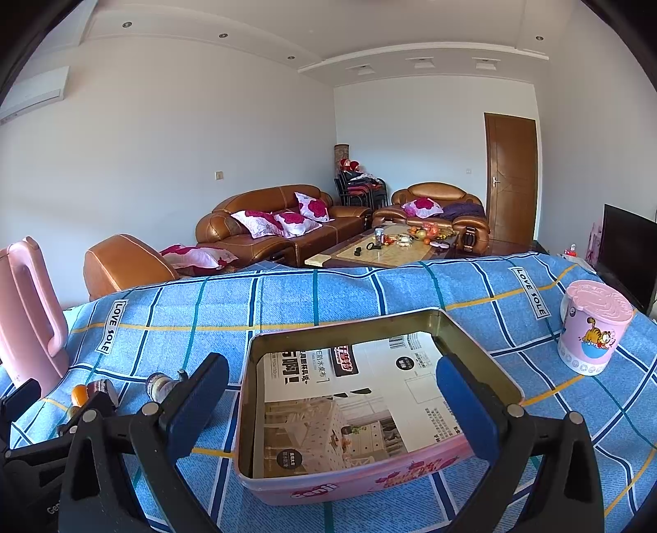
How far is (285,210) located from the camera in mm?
2807

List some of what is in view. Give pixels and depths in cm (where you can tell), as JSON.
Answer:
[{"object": "pink lidded cup", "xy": [591, 328]}, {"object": "open pink tin", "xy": [349, 480], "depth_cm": 11.0}]

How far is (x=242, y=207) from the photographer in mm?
2420

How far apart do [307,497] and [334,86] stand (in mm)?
5193

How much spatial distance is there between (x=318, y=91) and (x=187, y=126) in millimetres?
2594

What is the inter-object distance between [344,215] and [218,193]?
1665mm

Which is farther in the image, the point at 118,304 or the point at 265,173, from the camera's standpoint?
the point at 265,173

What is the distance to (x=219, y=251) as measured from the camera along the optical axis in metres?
1.476

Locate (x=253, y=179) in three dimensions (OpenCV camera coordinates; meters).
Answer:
(-0.949, -1.250, 2.789)

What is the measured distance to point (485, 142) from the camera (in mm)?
2995

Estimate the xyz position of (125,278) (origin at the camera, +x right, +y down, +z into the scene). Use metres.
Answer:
(-0.848, -0.016, 0.782)

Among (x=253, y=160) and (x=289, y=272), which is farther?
(x=253, y=160)

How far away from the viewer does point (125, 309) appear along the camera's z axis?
29.0 cm

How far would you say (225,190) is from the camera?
8.164 ft

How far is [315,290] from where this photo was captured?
312mm

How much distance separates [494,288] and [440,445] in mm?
259

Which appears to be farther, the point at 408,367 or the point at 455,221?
the point at 455,221

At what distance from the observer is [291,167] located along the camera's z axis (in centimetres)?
329.2
